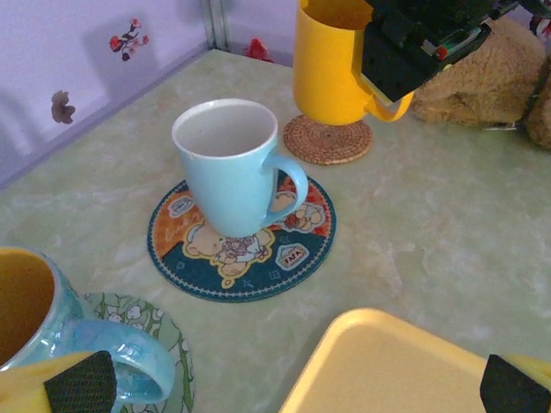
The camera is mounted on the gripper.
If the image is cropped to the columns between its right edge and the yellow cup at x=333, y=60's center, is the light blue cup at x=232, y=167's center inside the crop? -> no
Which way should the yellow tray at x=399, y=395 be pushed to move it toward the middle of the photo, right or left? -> left
